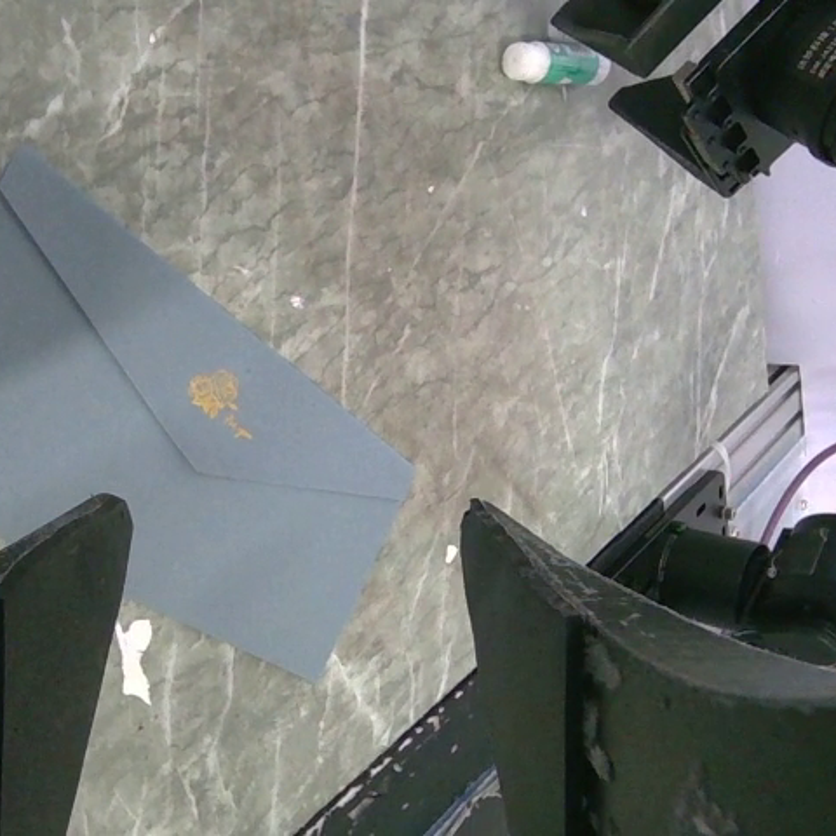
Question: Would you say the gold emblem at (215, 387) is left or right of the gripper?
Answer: left

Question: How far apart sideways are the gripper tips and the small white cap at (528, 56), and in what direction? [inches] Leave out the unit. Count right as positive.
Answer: +4.2

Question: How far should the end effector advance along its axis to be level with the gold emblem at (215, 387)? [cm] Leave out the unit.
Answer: 11.2

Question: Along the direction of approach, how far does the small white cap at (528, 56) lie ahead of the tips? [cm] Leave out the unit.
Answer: 30.0

